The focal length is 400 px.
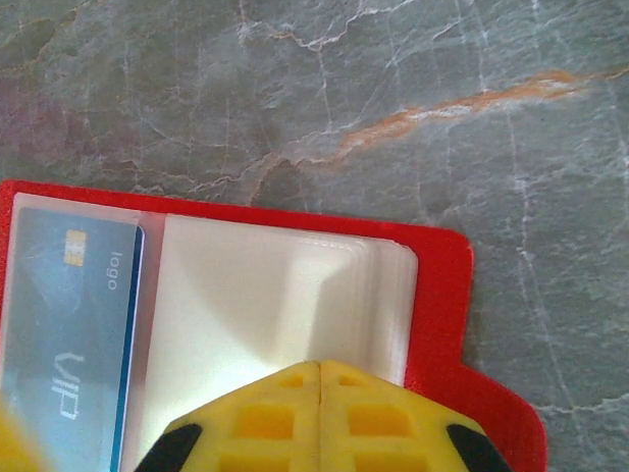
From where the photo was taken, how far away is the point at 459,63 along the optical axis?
0.090m

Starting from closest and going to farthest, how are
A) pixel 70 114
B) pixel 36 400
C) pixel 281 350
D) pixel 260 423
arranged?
1. pixel 260 423
2. pixel 281 350
3. pixel 36 400
4. pixel 70 114

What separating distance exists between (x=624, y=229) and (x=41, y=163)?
19.3 cm

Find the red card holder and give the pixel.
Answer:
[441, 296]

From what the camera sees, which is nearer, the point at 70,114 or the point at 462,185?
the point at 462,185

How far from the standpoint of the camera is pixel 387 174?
97 mm

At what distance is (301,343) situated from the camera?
9.7cm

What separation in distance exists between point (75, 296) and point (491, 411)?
122mm

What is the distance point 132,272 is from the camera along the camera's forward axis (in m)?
0.118

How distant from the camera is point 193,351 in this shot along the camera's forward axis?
108 mm

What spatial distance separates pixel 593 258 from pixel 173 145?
11.8 cm

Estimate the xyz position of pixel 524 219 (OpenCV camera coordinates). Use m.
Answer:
(0.044, -0.003, 0.083)

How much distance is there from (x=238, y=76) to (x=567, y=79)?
0.280 feet

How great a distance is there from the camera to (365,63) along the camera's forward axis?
0.328ft

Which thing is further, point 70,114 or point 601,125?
point 70,114

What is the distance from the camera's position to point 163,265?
0.114m

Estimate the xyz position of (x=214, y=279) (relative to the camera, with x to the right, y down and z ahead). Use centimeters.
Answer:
(-2.6, 1.2, 10.6)

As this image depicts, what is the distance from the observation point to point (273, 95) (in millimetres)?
112

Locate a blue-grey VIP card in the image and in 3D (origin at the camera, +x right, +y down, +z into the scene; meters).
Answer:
(68, 327), at (-0.078, 0.029, 0.127)
